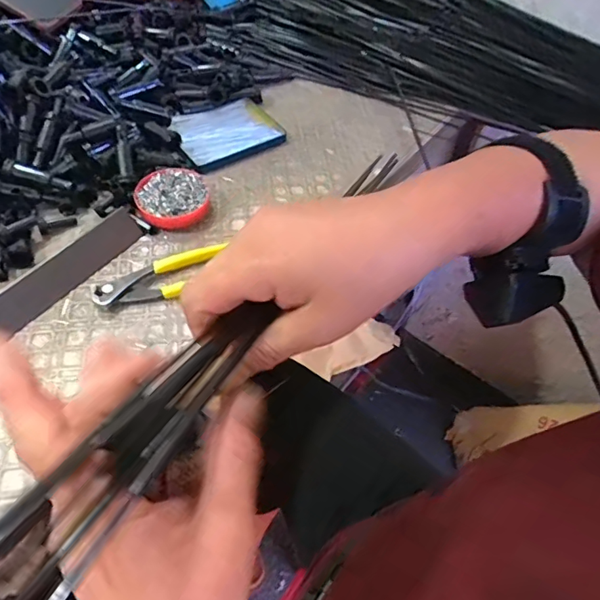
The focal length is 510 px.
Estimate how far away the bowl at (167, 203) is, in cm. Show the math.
Edge pixels: (133, 199), (210, 199)
Actual size ≈ 8.3 cm
Size in the image = 210 - 133 = 77 px
Distance from the camera = focal length × actual size / size in the image = 510 × 8.3 / 77 = 55.0 cm
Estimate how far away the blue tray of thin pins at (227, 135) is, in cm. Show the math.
Edge pixels: (181, 150), (274, 120)
Actual size ≈ 12.1 cm
Size in the image = √((274 - 181)² + (150 - 120)²) = 98 px
Distance from the camera = focal length × actual size / size in the image = 510 × 12.1 / 98 = 63.0 cm
